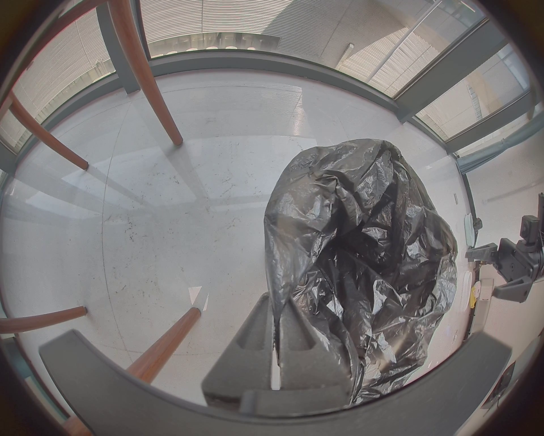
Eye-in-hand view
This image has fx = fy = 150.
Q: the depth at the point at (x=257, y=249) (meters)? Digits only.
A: 0.324
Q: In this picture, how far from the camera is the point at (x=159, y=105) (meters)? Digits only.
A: 0.178
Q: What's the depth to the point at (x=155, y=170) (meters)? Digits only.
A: 0.292
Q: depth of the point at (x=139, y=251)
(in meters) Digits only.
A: 0.254
